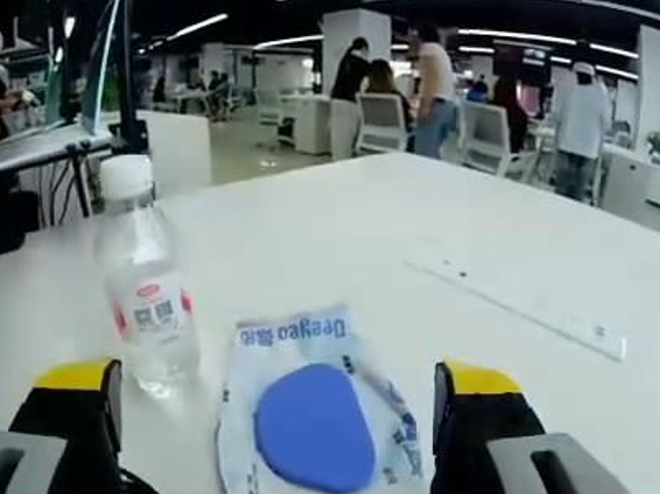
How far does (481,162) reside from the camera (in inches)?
97.80

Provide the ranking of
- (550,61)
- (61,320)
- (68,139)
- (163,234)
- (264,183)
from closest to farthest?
(163,234), (61,320), (68,139), (264,183), (550,61)

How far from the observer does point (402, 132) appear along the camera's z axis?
8.805 feet

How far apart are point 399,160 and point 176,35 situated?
17.429ft

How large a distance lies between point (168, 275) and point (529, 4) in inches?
234.70

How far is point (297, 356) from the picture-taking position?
27.3cm

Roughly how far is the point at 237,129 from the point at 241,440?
522.3 cm

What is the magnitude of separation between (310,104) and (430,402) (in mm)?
4142

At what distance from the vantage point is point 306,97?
397.5cm

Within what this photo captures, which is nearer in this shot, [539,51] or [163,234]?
[163,234]

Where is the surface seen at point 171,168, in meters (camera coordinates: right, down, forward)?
(-0.935, -0.461, 1.877)

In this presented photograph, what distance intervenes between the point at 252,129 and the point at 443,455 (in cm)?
525.6

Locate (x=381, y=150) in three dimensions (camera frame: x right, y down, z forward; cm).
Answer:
(45.1, -80.9, 287.2)

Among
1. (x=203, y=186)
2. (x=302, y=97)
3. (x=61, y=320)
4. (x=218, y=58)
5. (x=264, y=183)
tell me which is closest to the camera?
(x=61, y=320)

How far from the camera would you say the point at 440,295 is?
0.379 metres

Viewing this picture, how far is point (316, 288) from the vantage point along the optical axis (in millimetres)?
381

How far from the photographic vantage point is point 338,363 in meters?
0.272

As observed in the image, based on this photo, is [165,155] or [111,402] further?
[165,155]

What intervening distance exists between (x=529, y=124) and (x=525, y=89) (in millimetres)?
463

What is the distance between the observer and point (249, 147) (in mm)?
4513

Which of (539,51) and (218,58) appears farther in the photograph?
(218,58)

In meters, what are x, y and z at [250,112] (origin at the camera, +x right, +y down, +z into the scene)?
(-1.202, -2.101, 5.047)

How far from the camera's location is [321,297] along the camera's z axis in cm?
36.8
